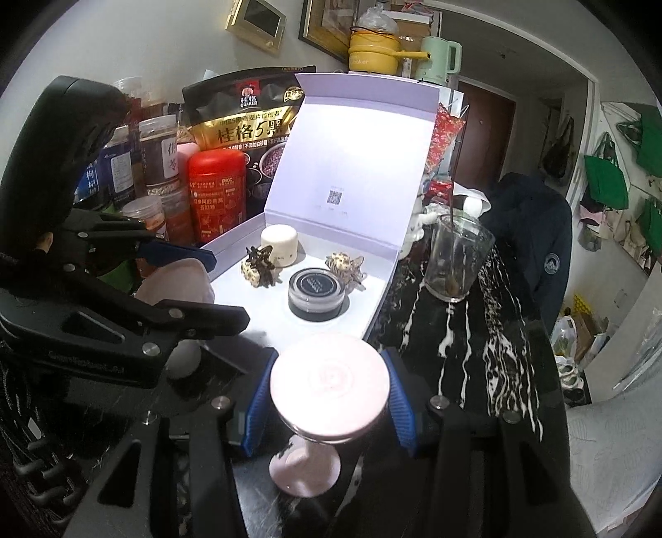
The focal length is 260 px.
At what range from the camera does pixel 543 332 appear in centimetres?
31.5

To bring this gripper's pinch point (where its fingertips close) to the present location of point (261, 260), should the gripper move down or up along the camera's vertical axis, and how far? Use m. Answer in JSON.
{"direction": "up", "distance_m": 0.069}

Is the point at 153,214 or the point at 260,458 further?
the point at 153,214

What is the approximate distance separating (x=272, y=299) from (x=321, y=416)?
0.238 metres

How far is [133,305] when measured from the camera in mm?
86

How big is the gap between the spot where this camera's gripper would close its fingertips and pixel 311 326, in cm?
15.8

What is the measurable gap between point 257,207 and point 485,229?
40.1cm

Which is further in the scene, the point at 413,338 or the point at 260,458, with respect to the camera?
the point at 413,338

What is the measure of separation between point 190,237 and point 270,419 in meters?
0.321

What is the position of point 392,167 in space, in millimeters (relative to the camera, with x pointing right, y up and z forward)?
(91, 168, 323)

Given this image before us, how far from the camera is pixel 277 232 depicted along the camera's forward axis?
351 millimetres

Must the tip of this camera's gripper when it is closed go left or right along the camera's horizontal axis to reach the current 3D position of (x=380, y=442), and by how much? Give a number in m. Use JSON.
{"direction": "right", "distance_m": 0.044}

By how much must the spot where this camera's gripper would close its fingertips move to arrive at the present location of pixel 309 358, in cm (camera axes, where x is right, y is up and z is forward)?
(-0.9, 0.6, -2.5)

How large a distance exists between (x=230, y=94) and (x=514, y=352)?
24.23 inches

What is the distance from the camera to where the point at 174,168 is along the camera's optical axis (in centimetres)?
29.7

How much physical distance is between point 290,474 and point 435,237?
335 mm

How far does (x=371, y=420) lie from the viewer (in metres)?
0.086

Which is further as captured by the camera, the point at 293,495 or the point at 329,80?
the point at 329,80

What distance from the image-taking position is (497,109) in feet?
8.052

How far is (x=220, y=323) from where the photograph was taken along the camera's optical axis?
0.122 metres

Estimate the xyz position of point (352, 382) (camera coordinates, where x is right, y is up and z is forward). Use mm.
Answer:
(9, -38, 97)

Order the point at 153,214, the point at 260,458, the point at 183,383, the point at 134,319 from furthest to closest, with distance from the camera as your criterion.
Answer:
1. the point at 153,214
2. the point at 183,383
3. the point at 260,458
4. the point at 134,319

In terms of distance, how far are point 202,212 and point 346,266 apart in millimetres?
248

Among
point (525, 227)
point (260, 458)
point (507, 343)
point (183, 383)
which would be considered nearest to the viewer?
point (260, 458)

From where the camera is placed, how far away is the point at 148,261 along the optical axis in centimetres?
14.2

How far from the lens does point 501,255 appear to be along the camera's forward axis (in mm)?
520

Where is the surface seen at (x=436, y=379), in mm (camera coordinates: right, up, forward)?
(116, -101, 243)
